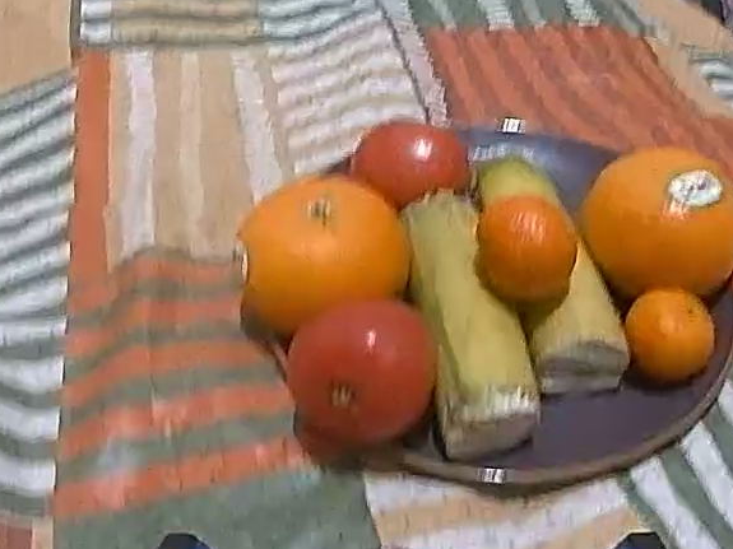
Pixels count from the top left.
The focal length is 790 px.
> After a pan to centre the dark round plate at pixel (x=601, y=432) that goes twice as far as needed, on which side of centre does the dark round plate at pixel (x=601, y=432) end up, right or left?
left
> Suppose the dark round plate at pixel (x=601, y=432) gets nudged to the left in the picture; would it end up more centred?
yes
